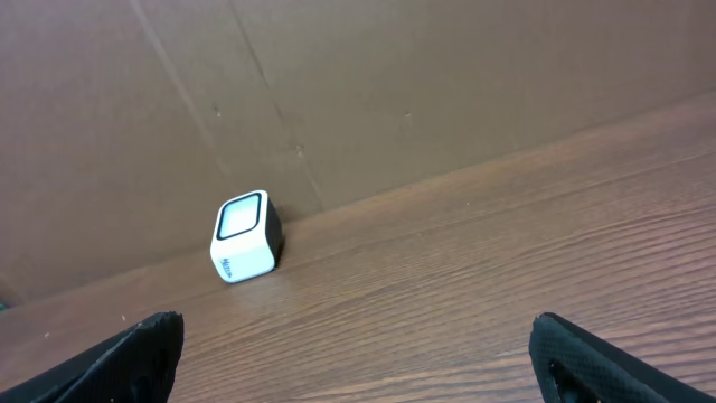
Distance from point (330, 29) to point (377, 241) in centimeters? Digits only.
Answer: 32.4
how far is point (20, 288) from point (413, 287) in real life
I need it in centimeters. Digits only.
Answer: 93.7
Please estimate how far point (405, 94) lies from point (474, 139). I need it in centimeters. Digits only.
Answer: 13.8
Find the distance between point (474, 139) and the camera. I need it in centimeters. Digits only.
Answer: 60.3
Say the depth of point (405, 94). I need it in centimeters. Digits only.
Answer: 57.9
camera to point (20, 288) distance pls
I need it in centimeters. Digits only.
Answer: 82.2
